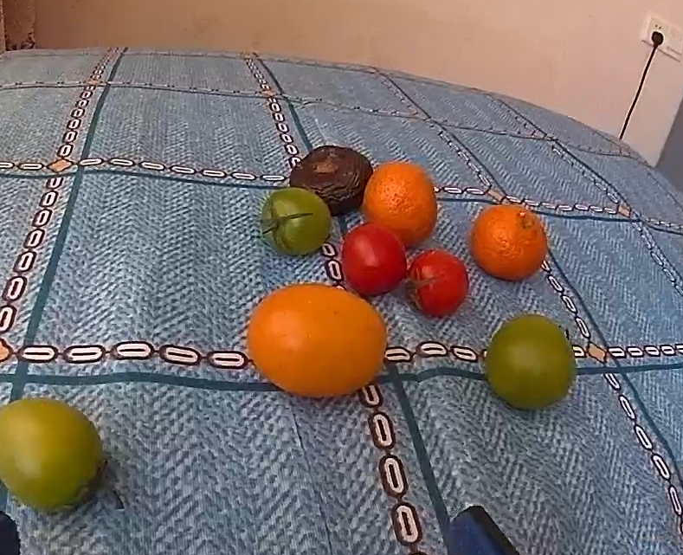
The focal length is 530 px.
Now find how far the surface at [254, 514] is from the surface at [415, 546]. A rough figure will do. Approximately 5 centimetres.
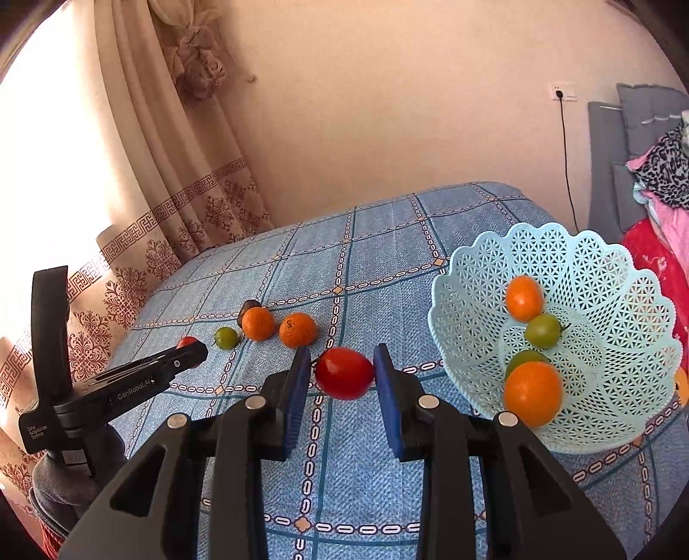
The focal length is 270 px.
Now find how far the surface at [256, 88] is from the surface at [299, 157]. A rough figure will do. Approximately 39 centimetres.
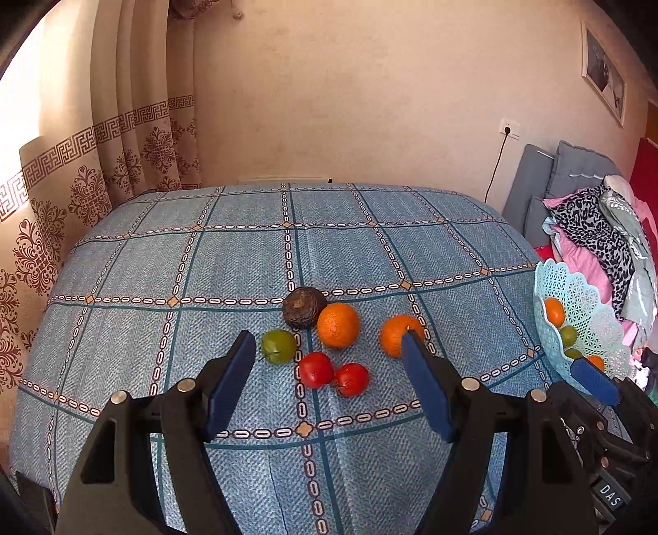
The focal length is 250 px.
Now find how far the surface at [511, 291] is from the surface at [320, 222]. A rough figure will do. Approximately 29 centimetres.
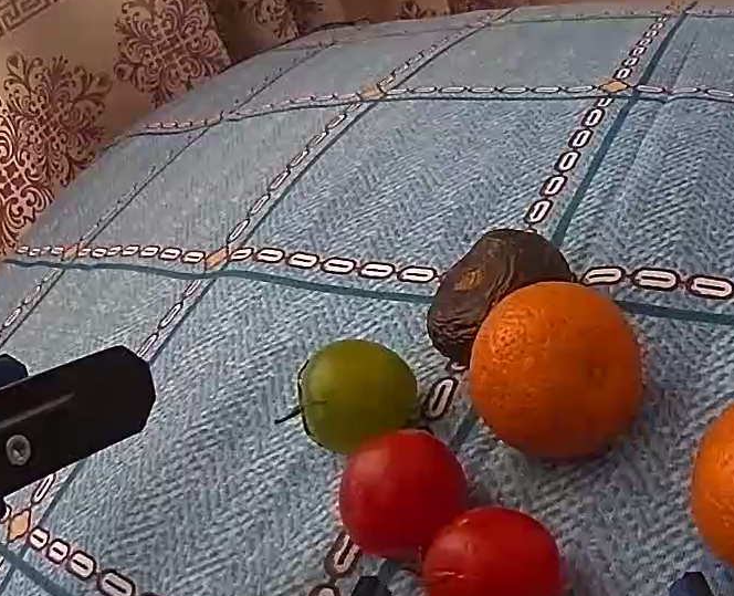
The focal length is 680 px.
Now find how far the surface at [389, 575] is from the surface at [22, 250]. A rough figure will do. Approximately 35 centimetres.
